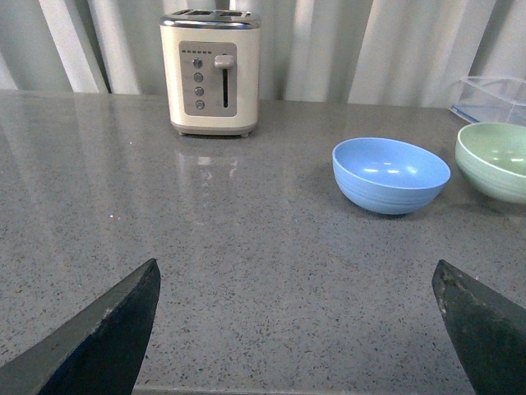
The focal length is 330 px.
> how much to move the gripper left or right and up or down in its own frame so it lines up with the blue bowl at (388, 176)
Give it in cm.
15.9 to the right, 11.8 down
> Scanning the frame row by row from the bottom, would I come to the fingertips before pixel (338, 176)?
yes
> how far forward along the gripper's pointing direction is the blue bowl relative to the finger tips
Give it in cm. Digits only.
31.7
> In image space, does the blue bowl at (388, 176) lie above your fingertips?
yes
